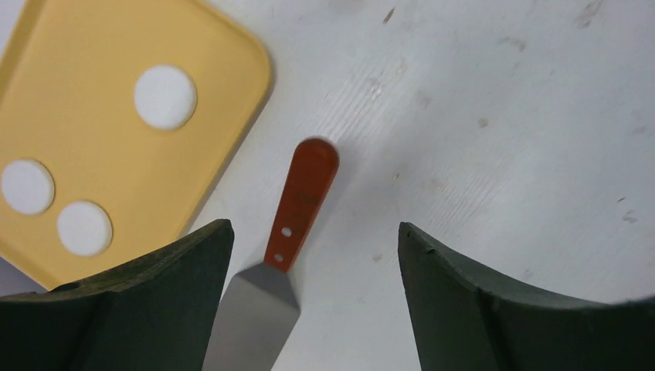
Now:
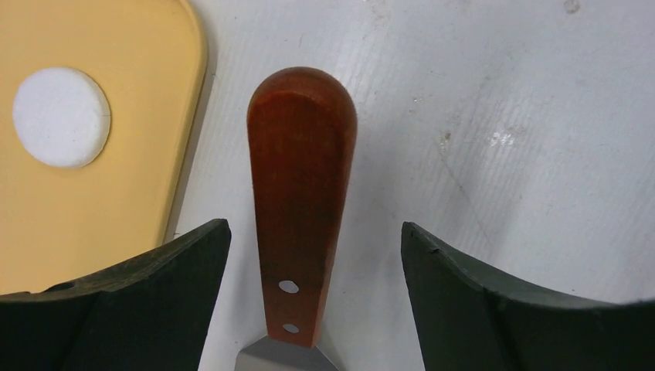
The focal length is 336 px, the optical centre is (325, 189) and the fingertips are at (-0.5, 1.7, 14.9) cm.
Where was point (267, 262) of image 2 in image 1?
[280, 216]
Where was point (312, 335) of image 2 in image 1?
[290, 263]
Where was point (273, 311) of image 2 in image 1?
[272, 245]
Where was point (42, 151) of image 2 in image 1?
[146, 114]
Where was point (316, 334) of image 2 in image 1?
[292, 264]
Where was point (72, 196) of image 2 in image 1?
[154, 147]
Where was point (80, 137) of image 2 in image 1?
[174, 112]
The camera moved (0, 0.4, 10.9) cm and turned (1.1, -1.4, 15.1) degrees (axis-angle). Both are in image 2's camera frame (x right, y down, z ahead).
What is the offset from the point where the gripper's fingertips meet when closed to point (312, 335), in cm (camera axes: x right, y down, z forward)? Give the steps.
Match in image 1: (290, 263)
Lens distortion: small
Corrected for the turn = (290, 263) rotated by (-1.1, 1.4, -15.1) degrees = (319, 275)
Shift in y = 275 - 335 = -60 px
Pixels from centre = 275 - 189 = 86 px
Depth = (focal length * move down - pixels from centre * move ahead) / shift = (336 * 0.4 - 86 * 10.9) / (-60) = (134.4 - 937.4) / (-60) = -803 / (-60) = 13.4 cm
Right of the camera = (x - centre x) * depth / focal length = (312 - 325) * 13.4 / 336 = -0.5 cm
Down from the camera = (y - centre y) * depth / focal length = (335 - 189) * 13.4 / 336 = 5.8 cm
Offset = (right, down, depth) - fingertips = (-0.5, 5.8, 13.4) - (-0.5, 1.7, 14.9) = (0.0, 4.1, -1.5) cm
Between the fingers? maybe
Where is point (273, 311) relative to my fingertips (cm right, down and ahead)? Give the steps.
Match in image 1: (272, 245)
Lens distortion: small
Corrected for the turn = (272, 245) rotated by (-1.1, 1.4, -15.1) degrees = (297, 262)
Shift in y = 262 - 311 = -49 px
Pixels from centre = 262 - 189 = 73 px
Depth = (focal length * move down - pixels from centre * move ahead) / shift = (336 * 0.4 - 73 * 10.9) / (-49) = (134.4 - 795.7) / (-49) = -661.3 / (-49) = 13.5 cm
Right of the camera = (x - centre x) * depth / focal length = (273 - 325) * 13.5 / 336 = -2.1 cm
Down from the camera = (y - centre y) * depth / focal length = (311 - 189) * 13.5 / 336 = 4.9 cm
Offset = (right, down, depth) - fingertips = (-2.1, 4.9, 13.5) - (-0.5, 1.7, 14.9) = (-1.6, 3.2, -1.4) cm
Between the fingers? maybe
